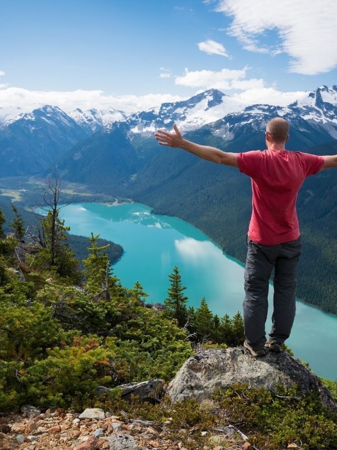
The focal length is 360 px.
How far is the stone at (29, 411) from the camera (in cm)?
599.2
